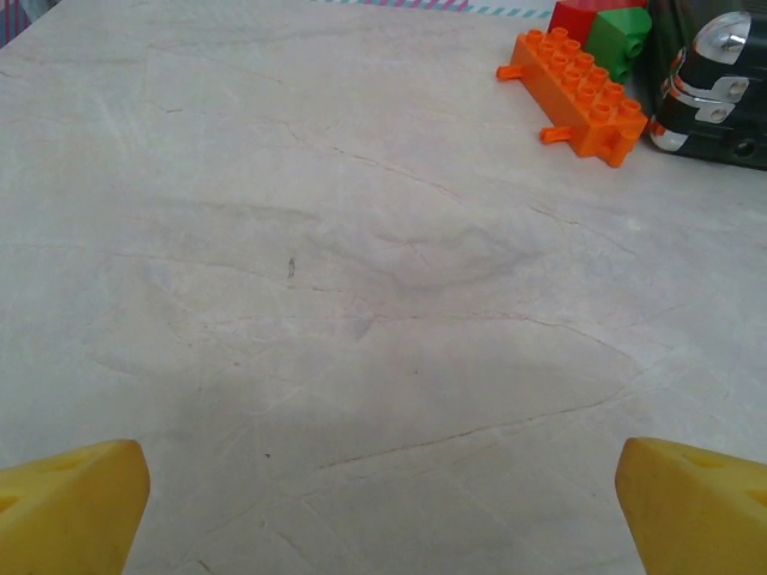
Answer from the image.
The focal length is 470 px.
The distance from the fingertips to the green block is 12 inches.
